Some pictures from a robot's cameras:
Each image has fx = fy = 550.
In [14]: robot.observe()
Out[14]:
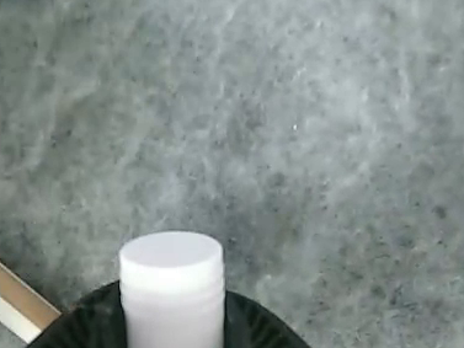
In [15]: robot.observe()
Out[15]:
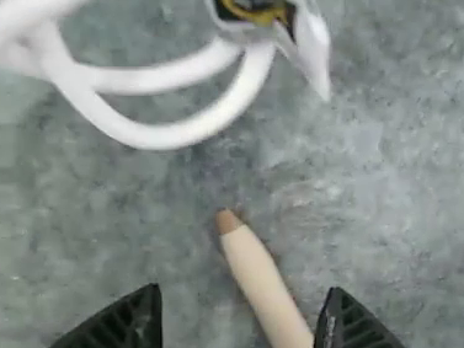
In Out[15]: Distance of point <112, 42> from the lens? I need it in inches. 6.1 inches
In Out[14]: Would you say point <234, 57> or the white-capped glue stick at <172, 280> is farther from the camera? point <234, 57>
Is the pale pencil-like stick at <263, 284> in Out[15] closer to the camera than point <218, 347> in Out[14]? no
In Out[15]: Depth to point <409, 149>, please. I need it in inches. 6.2 inches
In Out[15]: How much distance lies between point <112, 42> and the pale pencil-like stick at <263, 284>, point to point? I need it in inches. 3.1 inches
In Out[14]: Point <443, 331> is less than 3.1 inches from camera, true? no
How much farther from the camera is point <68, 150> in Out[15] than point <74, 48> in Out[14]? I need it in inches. 0.8 inches
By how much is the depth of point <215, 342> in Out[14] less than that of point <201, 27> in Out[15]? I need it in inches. 1.6 inches
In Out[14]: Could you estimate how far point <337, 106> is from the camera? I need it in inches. 5.5 inches
